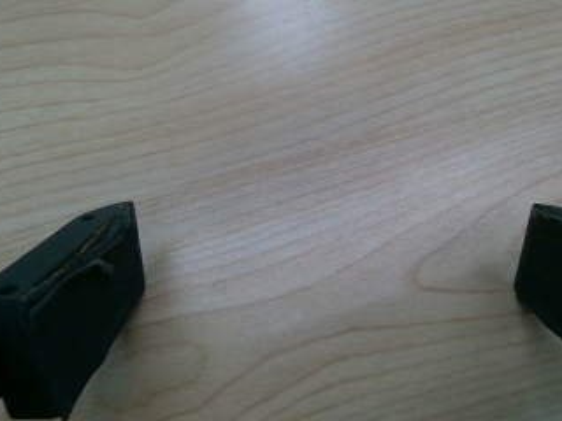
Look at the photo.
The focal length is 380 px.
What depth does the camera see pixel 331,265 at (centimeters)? Roughly 9.7 centimeters.
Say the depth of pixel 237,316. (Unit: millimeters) 93 millimeters, roughly.
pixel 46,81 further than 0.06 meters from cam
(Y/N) Y
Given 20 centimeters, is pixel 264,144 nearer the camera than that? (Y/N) Y
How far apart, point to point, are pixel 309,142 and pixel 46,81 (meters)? Estimated: 0.089 meters.
